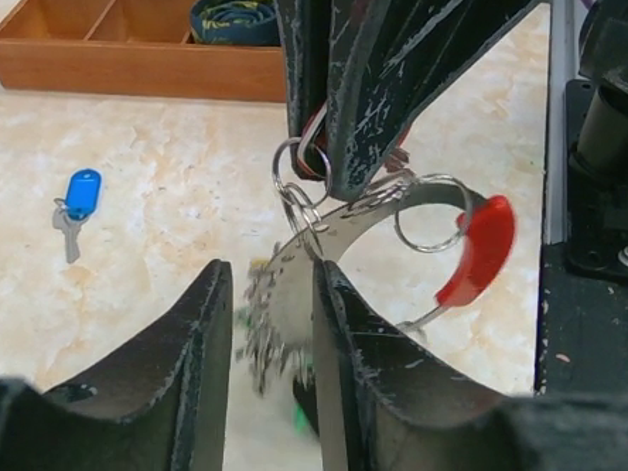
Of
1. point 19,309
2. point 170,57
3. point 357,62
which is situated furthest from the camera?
point 170,57

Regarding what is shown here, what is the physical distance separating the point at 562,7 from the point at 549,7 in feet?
0.038

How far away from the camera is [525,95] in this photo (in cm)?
50.5

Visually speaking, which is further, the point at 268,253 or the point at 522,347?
the point at 268,253

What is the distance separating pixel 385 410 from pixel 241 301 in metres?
0.309

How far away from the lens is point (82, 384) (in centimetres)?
7.6

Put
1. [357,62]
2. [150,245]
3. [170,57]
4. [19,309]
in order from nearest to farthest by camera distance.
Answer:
[357,62], [19,309], [150,245], [170,57]

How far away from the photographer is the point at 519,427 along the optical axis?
35mm

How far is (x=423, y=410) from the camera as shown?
0.224 feet

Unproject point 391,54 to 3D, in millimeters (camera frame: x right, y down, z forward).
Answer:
(16, -39, 130)

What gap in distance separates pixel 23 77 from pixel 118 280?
24.5cm

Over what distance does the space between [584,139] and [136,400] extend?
16.12 inches

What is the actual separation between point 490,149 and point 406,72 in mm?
340

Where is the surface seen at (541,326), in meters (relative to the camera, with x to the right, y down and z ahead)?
(0.129, 0.051, 0.362)

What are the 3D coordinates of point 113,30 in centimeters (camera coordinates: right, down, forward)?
(-18.1, -18.5, 53.0)

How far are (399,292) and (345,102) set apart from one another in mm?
256

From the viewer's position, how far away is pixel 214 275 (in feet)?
0.433

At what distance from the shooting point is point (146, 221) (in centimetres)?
41.5

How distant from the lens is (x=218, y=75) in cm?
48.6

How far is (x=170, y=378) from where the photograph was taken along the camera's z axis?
0.261 feet

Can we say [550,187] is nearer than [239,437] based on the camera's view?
No

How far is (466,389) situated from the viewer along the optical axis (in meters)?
0.079

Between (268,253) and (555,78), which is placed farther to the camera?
(555,78)
